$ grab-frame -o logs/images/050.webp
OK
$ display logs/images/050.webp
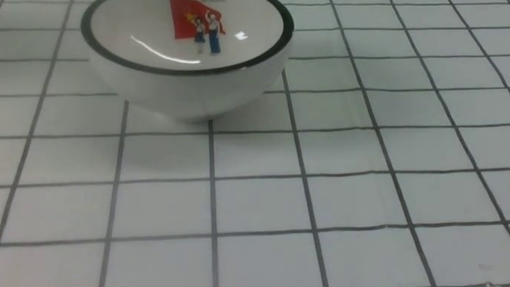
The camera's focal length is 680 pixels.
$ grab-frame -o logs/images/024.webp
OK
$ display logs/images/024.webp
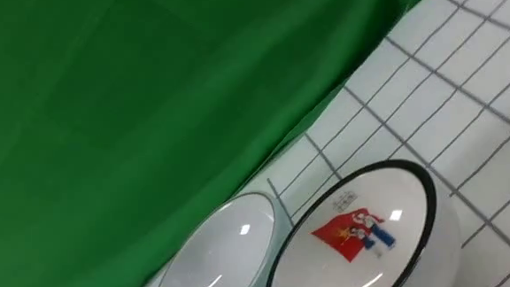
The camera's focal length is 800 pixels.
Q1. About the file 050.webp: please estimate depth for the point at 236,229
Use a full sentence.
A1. Along the camera's viewing axis, the point at 236,229 is 0.326 m out.

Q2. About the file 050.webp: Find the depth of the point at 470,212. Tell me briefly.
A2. The depth at the point at 470,212 is 0.338 m.

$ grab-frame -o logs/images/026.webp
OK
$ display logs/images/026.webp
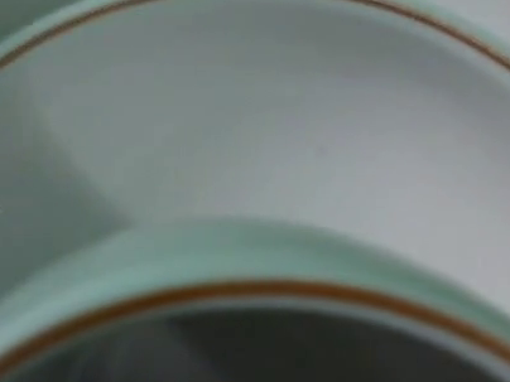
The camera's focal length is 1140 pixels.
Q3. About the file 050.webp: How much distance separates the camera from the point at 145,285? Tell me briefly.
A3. The depth of the point at 145,285 is 0.298 m.

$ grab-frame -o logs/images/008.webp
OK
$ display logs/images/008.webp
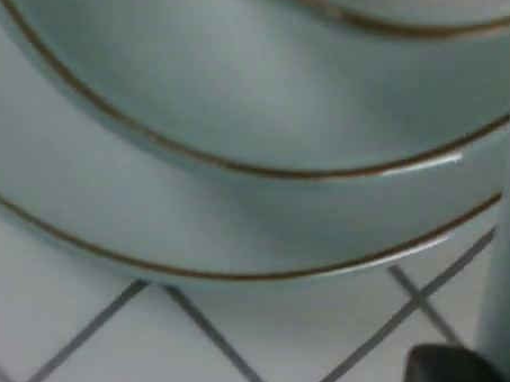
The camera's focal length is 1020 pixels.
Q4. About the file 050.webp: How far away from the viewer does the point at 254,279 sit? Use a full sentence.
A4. The camera sees the point at 254,279 at a depth of 0.302 m.

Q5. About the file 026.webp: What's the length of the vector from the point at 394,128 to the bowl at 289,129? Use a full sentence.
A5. The real-world distance between the point at 394,128 and the bowl at 289,129 is approximately 0.016 m.

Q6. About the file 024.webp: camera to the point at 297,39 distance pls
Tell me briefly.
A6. The depth at the point at 297,39 is 0.653 m.

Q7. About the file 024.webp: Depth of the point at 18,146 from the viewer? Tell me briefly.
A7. The point at 18,146 sits 0.658 m from the camera.

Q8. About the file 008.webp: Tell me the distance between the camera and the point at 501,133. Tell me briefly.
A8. The depth of the point at 501,133 is 0.175 m.

